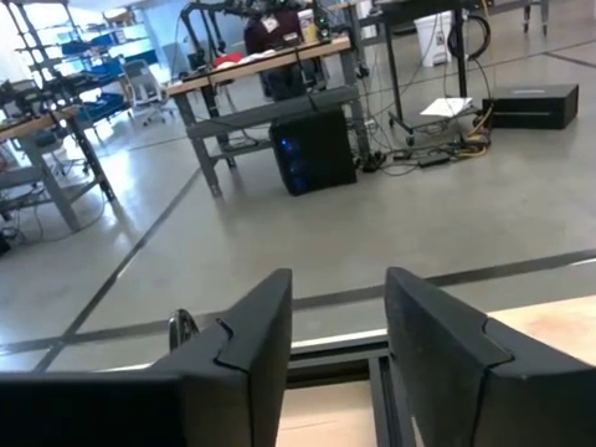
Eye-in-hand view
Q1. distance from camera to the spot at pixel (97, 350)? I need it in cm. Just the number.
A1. 180.3

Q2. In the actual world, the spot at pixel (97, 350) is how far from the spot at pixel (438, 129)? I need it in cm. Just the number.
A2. 257.4

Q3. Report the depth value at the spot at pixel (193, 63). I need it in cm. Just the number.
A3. 305.2

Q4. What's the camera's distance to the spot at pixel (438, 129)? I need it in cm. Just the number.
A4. 295.6

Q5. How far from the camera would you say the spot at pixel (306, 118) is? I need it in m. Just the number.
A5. 2.486

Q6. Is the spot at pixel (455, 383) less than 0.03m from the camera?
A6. No.

